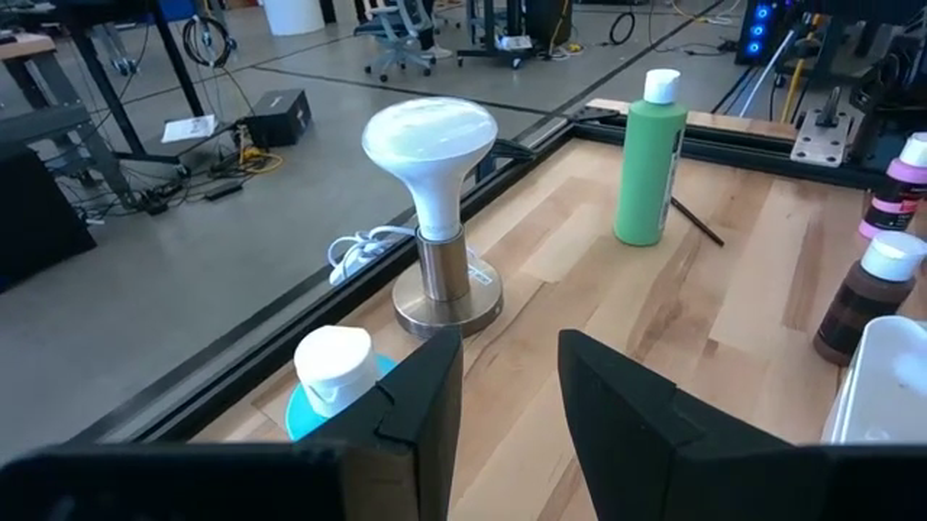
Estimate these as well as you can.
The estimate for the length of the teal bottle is 16.4 cm.
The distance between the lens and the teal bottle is 39.7 cm.
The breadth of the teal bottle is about 4.5 cm.
